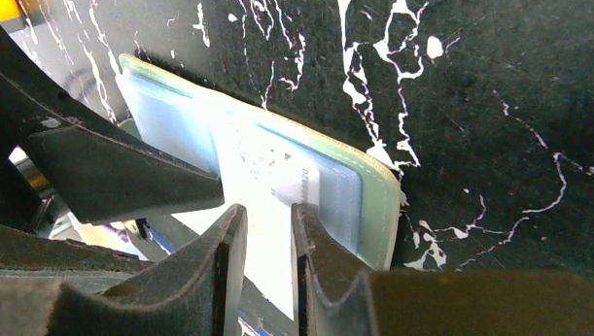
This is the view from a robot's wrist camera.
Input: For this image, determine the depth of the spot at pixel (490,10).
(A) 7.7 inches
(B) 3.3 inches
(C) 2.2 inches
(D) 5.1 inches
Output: (B) 3.3 inches
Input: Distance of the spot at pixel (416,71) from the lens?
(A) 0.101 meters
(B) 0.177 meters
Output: (A) 0.101 meters
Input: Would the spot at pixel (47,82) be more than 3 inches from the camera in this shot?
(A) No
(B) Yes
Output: (B) Yes
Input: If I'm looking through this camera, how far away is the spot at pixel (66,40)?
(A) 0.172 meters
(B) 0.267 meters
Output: (B) 0.267 meters
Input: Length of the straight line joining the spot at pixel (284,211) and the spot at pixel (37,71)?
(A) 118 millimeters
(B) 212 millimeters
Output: (A) 118 millimeters
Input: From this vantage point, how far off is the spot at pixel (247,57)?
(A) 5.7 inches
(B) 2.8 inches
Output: (A) 5.7 inches
